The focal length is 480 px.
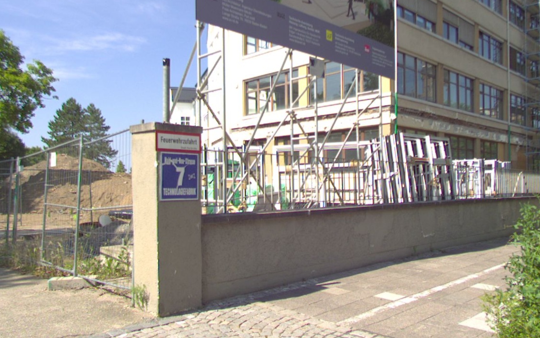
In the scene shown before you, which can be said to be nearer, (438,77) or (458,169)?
(458,169)

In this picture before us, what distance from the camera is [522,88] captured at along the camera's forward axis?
137 ft

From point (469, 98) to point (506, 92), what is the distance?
6.38 meters

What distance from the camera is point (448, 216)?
32.5ft

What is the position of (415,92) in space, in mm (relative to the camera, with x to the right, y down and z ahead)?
(8549, -4361, 28466)

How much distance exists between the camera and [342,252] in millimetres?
7224

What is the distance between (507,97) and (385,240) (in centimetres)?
3589

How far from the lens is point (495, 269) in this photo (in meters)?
7.81

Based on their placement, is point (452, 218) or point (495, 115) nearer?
point (452, 218)

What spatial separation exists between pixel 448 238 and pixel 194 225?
6.54 metres

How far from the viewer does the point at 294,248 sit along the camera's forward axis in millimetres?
6457

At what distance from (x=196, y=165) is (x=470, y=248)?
727 cm

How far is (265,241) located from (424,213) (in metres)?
4.27

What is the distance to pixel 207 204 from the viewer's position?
18.2 ft

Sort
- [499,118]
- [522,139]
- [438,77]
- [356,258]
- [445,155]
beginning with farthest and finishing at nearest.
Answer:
[522,139] > [499,118] > [438,77] > [445,155] > [356,258]

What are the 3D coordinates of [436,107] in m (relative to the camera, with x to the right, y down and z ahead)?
(10.20, -3.65, 29.69)

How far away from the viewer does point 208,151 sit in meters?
5.70

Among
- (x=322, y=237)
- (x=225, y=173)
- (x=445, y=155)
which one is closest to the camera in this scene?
(x=225, y=173)

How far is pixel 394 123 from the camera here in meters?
26.1

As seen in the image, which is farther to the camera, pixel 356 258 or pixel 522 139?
pixel 522 139

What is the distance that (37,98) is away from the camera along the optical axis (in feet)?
92.7

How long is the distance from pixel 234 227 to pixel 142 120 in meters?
1.65

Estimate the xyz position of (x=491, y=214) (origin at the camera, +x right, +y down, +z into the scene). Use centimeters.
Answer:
(530, 107, 1156)
